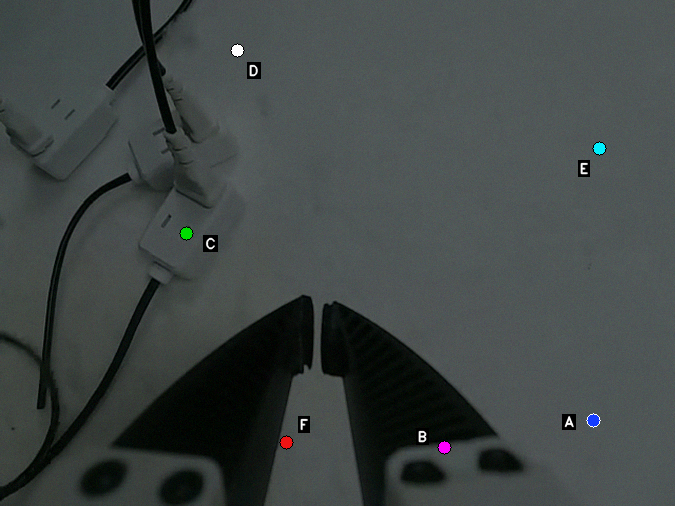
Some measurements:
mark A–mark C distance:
191 millimetres
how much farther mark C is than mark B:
142 millimetres
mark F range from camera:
211 millimetres
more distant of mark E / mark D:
Mark D
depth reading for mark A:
193 millimetres
